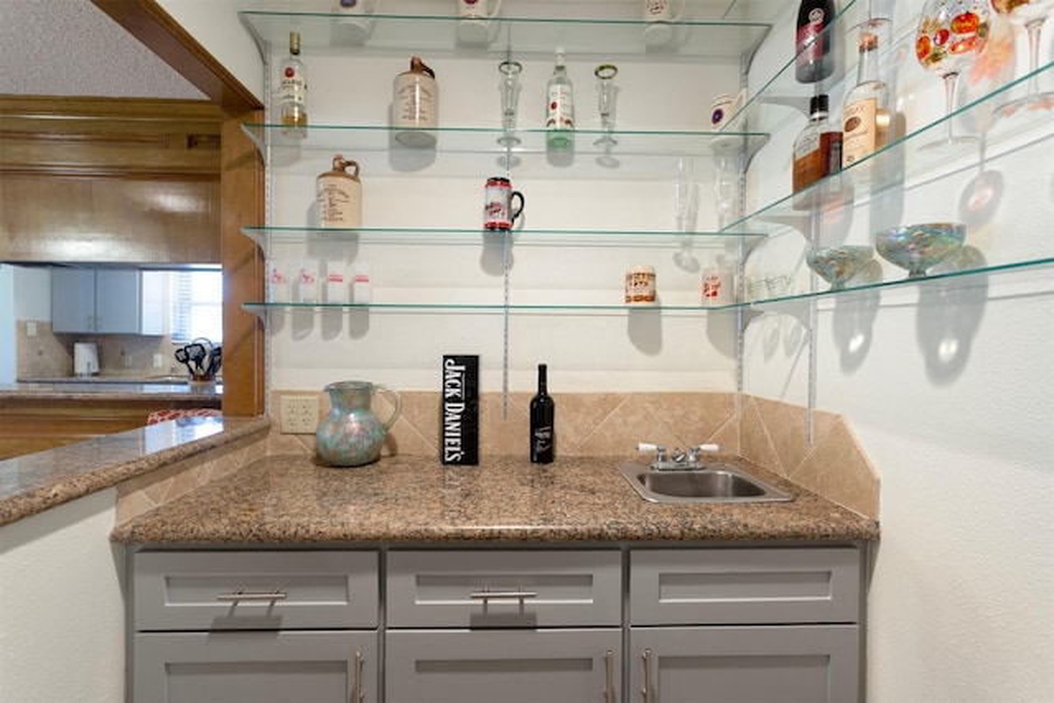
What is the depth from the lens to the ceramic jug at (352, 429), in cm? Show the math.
Edges: (318, 424), (394, 424)
True size across the view ≈ 23.2 cm
Apparent size = 394 − 318 = 76 px
Focal length ≈ 460 px
Depth = focal length × true size ÷ apparent size = 460 × 23.2 ÷ 76 = 140.4 cm
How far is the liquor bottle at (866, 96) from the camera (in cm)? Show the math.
Edges: (868, 24), (865, 169)
True size across the view ≈ 29.9 cm
Apparent size = √((868 − 865)² + (169 − 24)²) = 145 px
Depth = focal length × true size ÷ apparent size = 460 × 29.9 ÷ 145 = 94.9 cm
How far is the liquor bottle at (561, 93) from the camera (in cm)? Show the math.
Edges: (560, 47), (559, 152)
True size across the view ≈ 34.4 cm
Apparent size = √((560 − 559)² + (152 − 47)²) = 105 px
Depth = focal length × true size ÷ apparent size = 460 × 34.4 ÷ 105 = 150.7 cm
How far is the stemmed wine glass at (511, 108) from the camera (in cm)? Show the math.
Edges: (510, 59), (509, 148)
True size across the view ≈ 29.8 cm
Apparent size = √((510 − 509)² + (148 − 59)²) = 89 px
Depth = focal length × true size ÷ apparent size = 460 × 29.8 ÷ 89 = 154.0 cm
